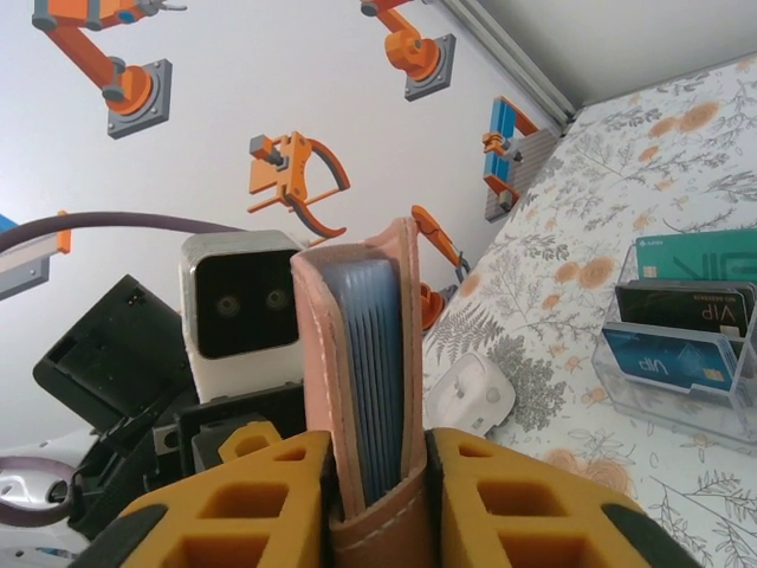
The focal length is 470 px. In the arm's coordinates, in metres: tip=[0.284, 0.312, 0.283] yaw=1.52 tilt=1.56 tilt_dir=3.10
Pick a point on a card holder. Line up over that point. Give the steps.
Card holder: pixel (722, 414)
Going straight down, the gripper lands: below the image
Error right in the image ≈ 0.039 m
Error up in the image ≈ 0.164 m
Image right, in the arm's axes = (cos(yaw), sin(yaw)) = (cos(1.52), sin(1.52)) = (0.051, 0.999)
Image up, in the arm's axes = (-sin(yaw), cos(yaw)) = (-0.999, 0.051)
Move = error right · image right + error up · image up = 0.039 · (0.051, 0.999) + 0.164 · (-0.999, 0.051) = (-0.162, 0.047) m
Target = tip + move = (0.284, 0.312) + (-0.162, 0.047) = (0.122, 0.359) m
Length of the move = √((-0.162)² + 0.047²) = 0.169 m
Already lined up (within 0.02 m)? 0.169 ≥ 0.02, so no
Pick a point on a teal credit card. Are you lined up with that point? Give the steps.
Teal credit card: pixel (722, 255)
Going straight down, the gripper lands: below the image
Error right in the image ≈ 0.108 m
Error up in the image ≈ 0.210 m
Image right, in the arm's axes = (cos(yaw), sin(yaw)) = (cos(1.52), sin(1.52)) = (0.051, 0.999)
Image up, in the arm's axes = (-sin(yaw), cos(yaw)) = (-0.999, 0.051)
Move = error right · image right + error up · image up = 0.108 · (0.051, 0.999) + 0.210 · (-0.999, 0.051) = (-0.204, 0.119) m
Target = tip + move = (0.284, 0.312) + (-0.204, 0.119) = (0.080, 0.431) m
Length of the move = √((-0.204)² + 0.119²) = 0.236 m
Lined up (within 0.02 m)? 0.236 ≥ 0.02, so no
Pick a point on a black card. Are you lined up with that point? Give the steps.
Black card: pixel (684, 308)
Going straight down, the gripper lands: below the image
Error right in the image ≈ 0.070 m
Error up in the image ≈ 0.201 m
Image right, in the arm's axes = (cos(yaw), sin(yaw)) = (cos(1.52), sin(1.52)) = (0.051, 0.999)
Image up, in the arm's axes = (-sin(yaw), cos(yaw)) = (-0.999, 0.051)
Move = error right · image right + error up · image up = 0.070 · (0.051, 0.999) + 0.201 · (-0.999, 0.051) = (-0.197, 0.080) m
Target = tip + move = (0.284, 0.312) + (-0.197, 0.080) = (0.087, 0.392) m
Length of the move = √((-0.197)² + 0.080²) = 0.213 m
Lined up (within 0.02 m)? 0.213 ≥ 0.02, so no
